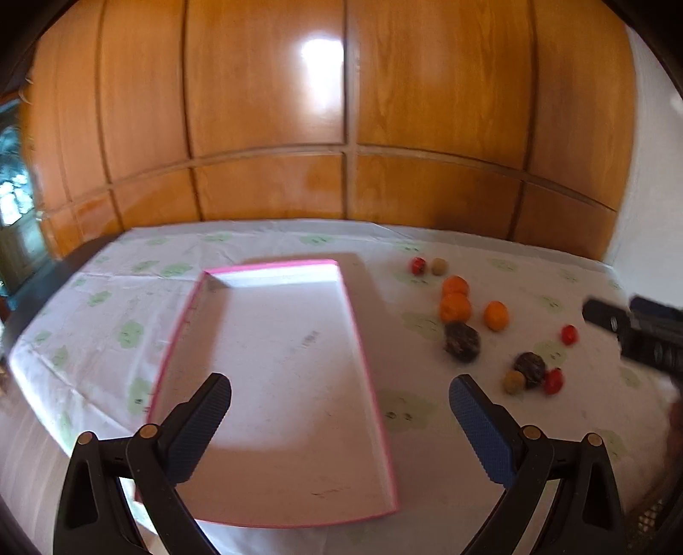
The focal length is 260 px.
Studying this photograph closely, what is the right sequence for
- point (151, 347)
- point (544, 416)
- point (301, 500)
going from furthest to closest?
1. point (151, 347)
2. point (544, 416)
3. point (301, 500)

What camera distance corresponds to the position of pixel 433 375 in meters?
0.242

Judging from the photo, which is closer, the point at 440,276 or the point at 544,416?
the point at 544,416

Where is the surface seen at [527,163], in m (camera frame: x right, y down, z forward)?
(0.401, -0.286, 0.398)

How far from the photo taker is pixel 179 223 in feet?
1.980

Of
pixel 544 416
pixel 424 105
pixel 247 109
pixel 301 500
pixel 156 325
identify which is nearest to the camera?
pixel 301 500

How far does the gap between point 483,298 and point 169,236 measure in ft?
2.118

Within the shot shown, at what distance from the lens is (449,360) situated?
0.257m

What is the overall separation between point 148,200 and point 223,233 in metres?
0.344

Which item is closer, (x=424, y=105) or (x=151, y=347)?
(x=151, y=347)

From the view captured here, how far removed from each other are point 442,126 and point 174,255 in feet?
1.883

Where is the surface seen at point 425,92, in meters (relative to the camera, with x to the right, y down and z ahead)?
(0.162, -0.384, 0.362)

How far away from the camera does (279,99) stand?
0.403 meters

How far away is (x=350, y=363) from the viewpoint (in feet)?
0.815

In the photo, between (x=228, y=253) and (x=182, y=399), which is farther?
(x=228, y=253)

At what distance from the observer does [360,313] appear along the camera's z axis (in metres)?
0.314

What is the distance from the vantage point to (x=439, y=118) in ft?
1.279

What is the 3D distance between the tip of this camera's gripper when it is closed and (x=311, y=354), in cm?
13.2

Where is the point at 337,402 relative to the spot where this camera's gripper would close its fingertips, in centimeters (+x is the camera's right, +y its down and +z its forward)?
(-0.1, 5.6, 8.4)

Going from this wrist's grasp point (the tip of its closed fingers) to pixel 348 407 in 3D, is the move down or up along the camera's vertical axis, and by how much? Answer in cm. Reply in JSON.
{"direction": "down", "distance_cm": 5.9}

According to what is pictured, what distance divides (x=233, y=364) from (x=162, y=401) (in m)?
0.083

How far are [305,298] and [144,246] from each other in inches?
18.32

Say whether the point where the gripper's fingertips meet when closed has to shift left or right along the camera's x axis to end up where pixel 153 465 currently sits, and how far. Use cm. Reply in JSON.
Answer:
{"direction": "left", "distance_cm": 4.9}

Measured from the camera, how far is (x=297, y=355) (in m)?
0.255

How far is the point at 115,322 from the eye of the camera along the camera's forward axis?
0.286m

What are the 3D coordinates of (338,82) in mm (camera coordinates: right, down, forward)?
(-2, -406, 374)

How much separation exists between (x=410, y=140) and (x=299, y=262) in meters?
0.331
